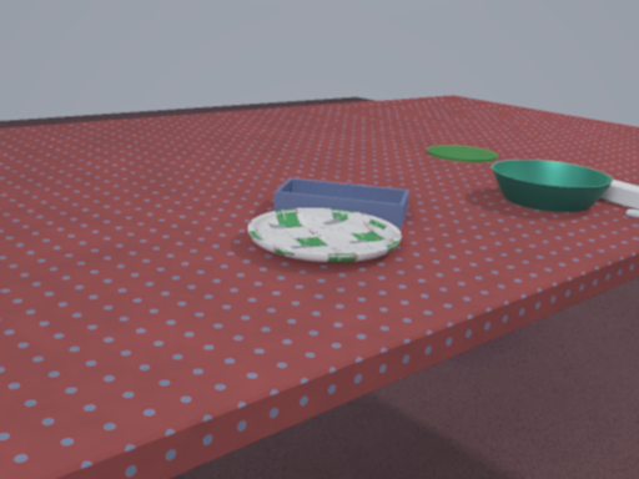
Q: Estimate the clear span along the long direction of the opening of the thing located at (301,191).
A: 12.0 centimetres
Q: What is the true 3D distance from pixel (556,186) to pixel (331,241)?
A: 27.3 centimetres
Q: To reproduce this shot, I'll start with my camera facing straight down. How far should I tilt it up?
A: 72°
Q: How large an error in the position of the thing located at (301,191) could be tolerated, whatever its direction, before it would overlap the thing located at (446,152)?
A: 28.4 centimetres
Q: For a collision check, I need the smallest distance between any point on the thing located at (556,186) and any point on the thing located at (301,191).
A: 11.8 centimetres
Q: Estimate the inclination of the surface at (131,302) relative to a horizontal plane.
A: 0°
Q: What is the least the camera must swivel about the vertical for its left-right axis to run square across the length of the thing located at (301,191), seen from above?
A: 80°
